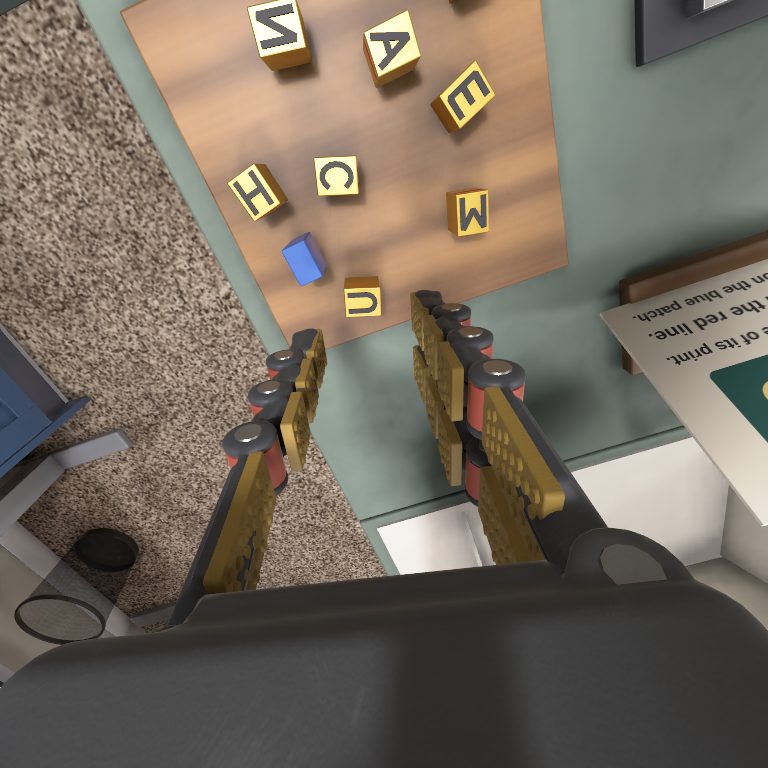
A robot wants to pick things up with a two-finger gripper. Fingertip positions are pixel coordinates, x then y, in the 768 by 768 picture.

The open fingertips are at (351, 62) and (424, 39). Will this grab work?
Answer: Yes

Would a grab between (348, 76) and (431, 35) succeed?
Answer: Yes

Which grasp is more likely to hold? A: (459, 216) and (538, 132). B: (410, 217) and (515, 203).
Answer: B

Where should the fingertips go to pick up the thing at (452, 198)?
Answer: [[428, 214], [497, 205]]

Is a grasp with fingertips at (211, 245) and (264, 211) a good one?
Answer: No

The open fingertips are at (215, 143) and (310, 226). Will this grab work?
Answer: No

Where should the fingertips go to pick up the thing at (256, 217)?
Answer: [[234, 210], [292, 170]]

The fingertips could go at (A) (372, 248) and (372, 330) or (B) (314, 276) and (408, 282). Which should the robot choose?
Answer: A

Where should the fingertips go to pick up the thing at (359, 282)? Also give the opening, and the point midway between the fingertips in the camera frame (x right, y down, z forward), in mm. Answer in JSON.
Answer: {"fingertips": [[329, 293], [394, 290]], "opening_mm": 42, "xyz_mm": [-14, -60, 256]}

